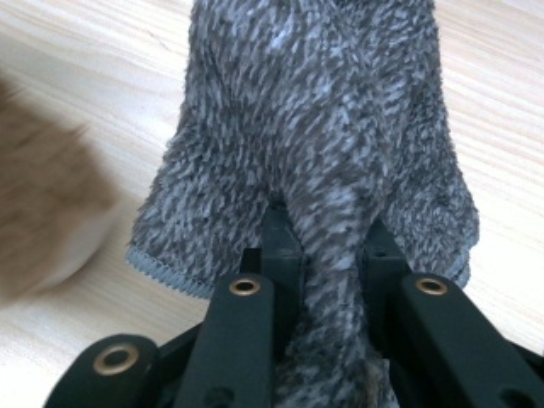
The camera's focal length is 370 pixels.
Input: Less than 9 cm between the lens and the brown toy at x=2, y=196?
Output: No
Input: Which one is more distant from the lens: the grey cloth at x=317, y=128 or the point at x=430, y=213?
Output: The point at x=430, y=213
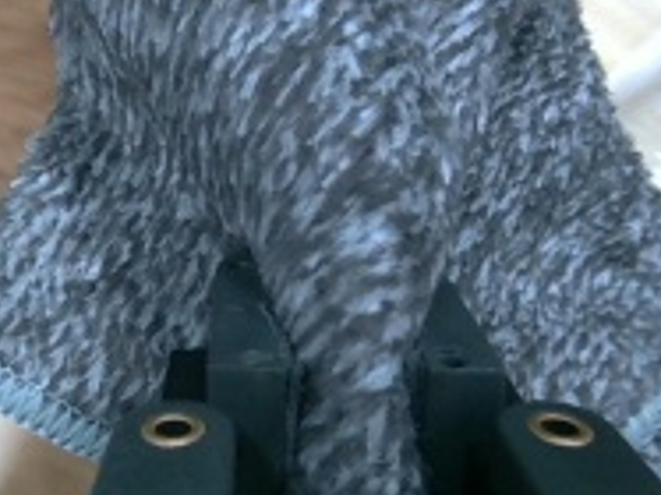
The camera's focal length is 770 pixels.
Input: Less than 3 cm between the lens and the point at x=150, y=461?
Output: No
